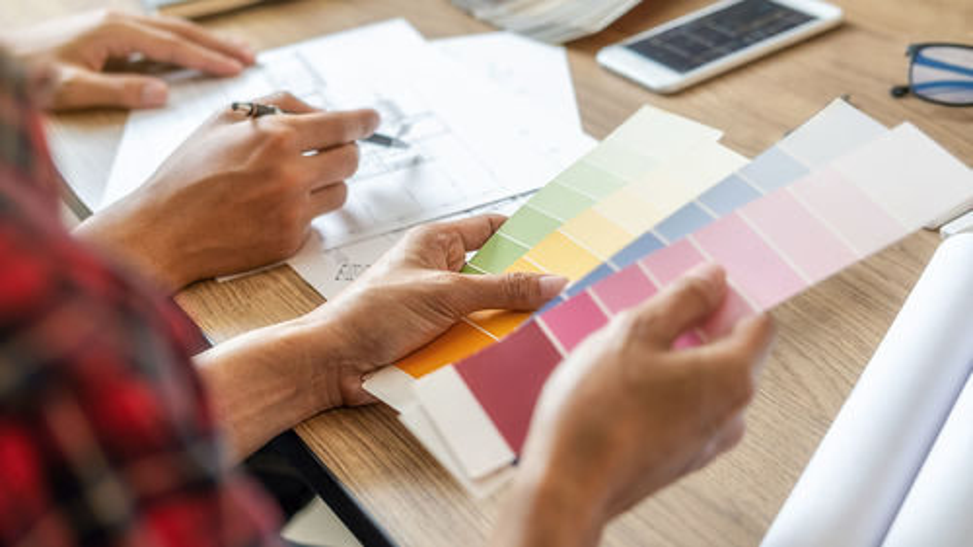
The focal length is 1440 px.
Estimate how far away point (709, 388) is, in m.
0.627
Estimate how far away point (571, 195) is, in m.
0.823
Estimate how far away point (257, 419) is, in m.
0.750
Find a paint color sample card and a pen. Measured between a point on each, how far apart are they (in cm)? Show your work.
Paint color sample card: pixel (633, 285), depth ≈ 69.1 cm
Pen: pixel (279, 111), depth ≈ 90.6 cm
Difference in the image plane ≈ 22.8 cm
Depth difference = 90.6 - 69.1 = 21.5 cm
Distance = √(difference in the image plane² + depth difference²) = √(22.8² + 21.5²) = 31.3 cm
